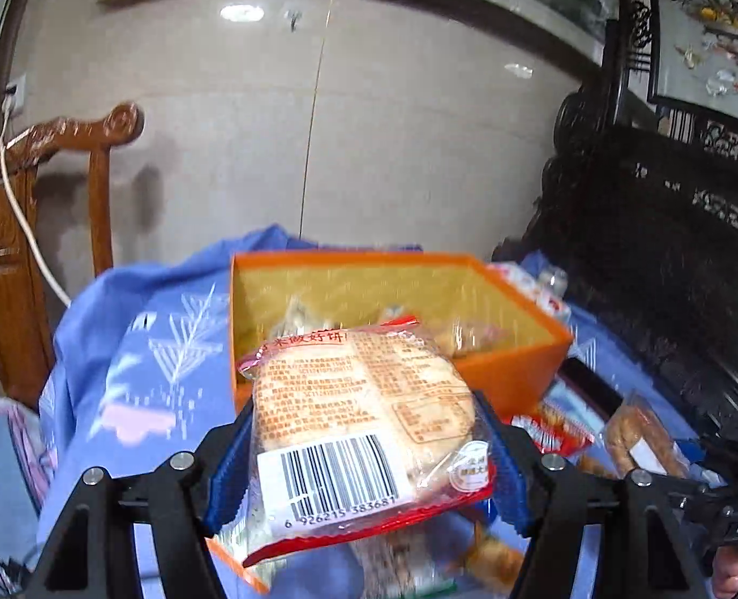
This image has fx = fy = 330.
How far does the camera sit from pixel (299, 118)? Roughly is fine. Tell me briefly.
About 49cm from the camera.
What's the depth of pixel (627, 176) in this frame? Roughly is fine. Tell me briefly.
Approximately 48cm.
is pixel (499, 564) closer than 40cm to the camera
yep
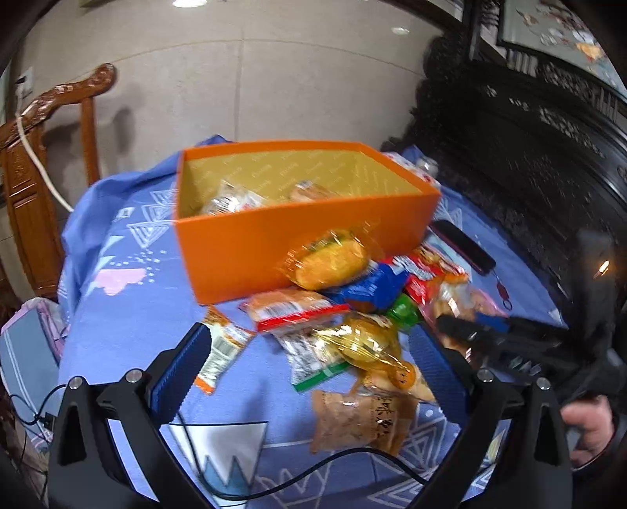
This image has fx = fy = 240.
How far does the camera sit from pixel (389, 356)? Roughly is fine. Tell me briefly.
About 19cm from the camera.
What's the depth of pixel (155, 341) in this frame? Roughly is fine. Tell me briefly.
Approximately 21cm.
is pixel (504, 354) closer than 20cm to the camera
yep
